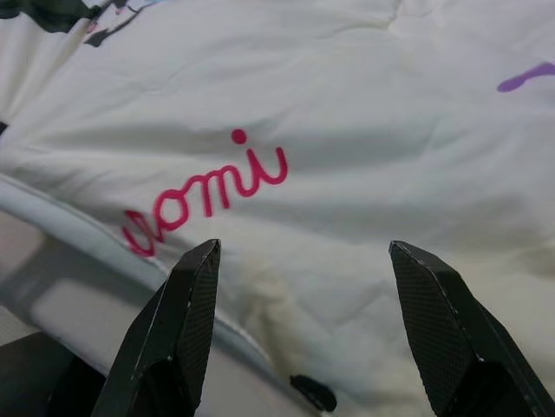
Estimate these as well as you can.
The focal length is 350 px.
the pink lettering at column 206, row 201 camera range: 9 in
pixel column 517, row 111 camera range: 7 in
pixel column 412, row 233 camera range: 7 in
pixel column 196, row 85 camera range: 10 in
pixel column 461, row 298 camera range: 3 in
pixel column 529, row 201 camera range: 6 in
